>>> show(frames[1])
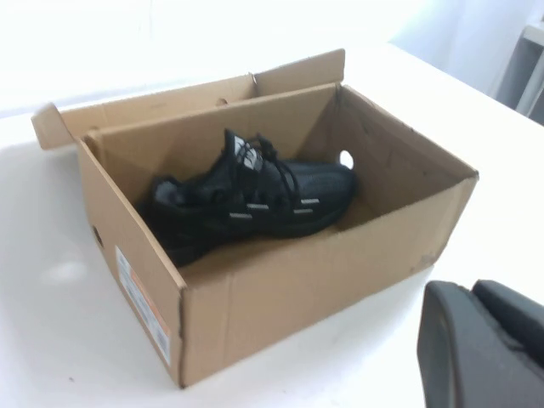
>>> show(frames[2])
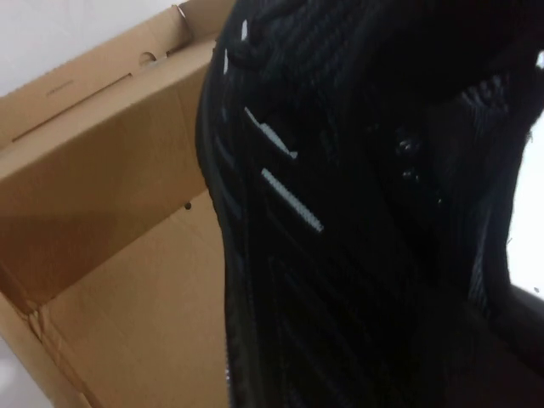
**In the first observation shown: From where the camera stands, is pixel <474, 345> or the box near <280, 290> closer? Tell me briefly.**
For pixel <474, 345> versus the box near <280, 290>, closer to the camera is pixel <474, 345>.

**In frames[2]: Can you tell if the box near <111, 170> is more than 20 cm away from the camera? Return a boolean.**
true

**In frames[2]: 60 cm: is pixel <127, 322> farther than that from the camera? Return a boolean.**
false

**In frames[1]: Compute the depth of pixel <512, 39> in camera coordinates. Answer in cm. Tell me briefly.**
The depth of pixel <512, 39> is 137.2 cm.

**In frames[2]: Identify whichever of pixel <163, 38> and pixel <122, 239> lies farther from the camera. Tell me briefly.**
When pixel <163, 38> and pixel <122, 239> are compared by camera distance, the farther is pixel <163, 38>.

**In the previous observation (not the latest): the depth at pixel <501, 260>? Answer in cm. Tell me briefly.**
Pixel <501, 260> appears at a camera distance of 59.8 cm.

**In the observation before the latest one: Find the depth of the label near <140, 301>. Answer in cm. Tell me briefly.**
From where the picture was taken, the label near <140, 301> is about 44.9 cm away.

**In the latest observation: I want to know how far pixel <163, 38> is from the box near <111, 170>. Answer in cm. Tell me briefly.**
The actual distance between pixel <163, 38> and the box near <111, 170> is close to 28.8 cm.

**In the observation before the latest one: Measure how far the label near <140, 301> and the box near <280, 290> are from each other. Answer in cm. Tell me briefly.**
Between the label near <140, 301> and the box near <280, 290>, the distance is 12.7 cm.

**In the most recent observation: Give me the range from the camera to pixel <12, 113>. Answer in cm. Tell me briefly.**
Looking through the camera, pixel <12, 113> is about 54.4 cm away.

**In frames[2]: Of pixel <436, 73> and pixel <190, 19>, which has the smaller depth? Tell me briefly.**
In the comparison between pixel <436, 73> and pixel <190, 19>, the closer to the camera is pixel <436, 73>.

